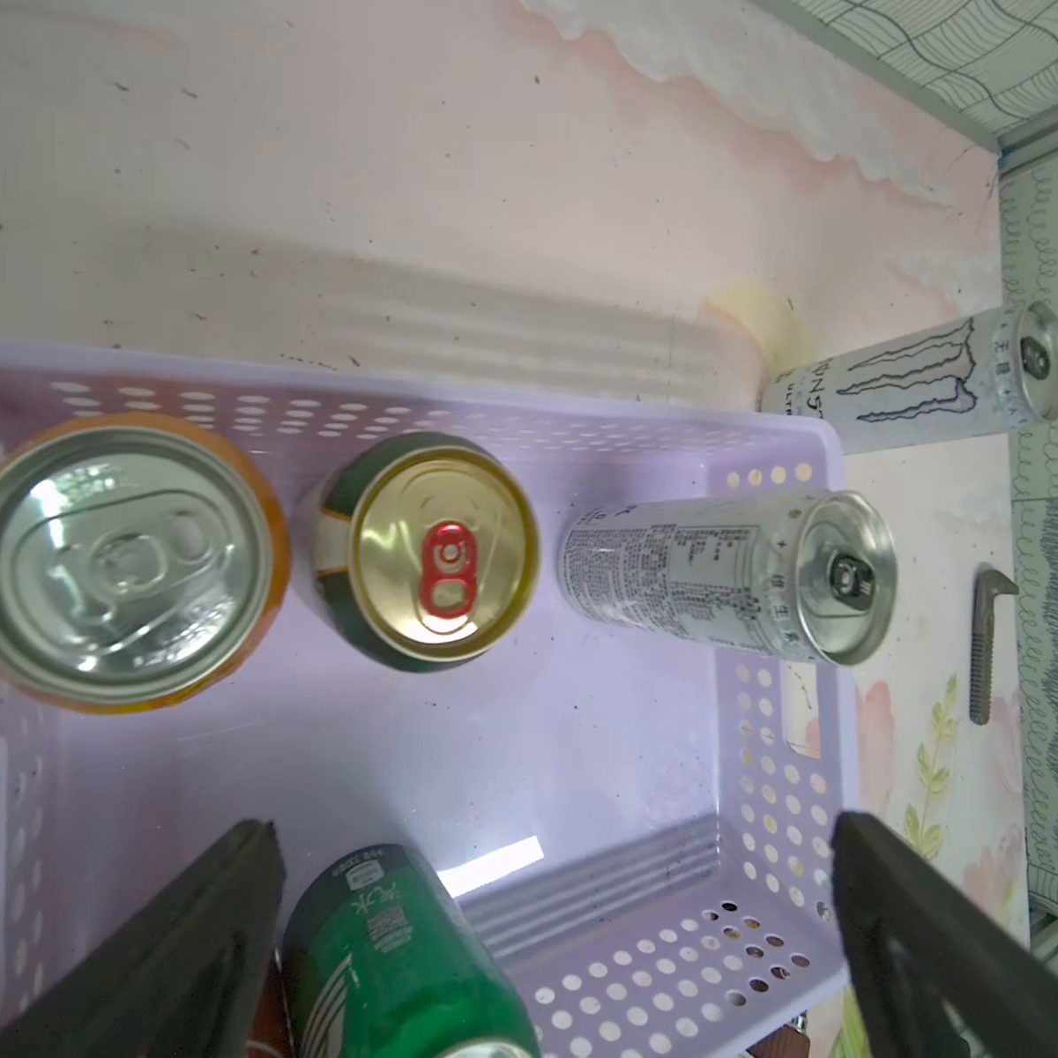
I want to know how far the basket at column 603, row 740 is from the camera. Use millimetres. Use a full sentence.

The basket at column 603, row 740 is at a depth of 319 millimetres.

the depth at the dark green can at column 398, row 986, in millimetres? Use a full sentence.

The estimated depth of the dark green can at column 398, row 986 from the camera is 173 millimetres.

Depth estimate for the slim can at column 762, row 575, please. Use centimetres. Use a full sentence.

The camera sees the slim can at column 762, row 575 at a depth of 19.3 centimetres.

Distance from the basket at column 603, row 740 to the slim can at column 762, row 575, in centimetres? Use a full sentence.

The estimated distance from the basket at column 603, row 740 to the slim can at column 762, row 575 is 16.3 centimetres.

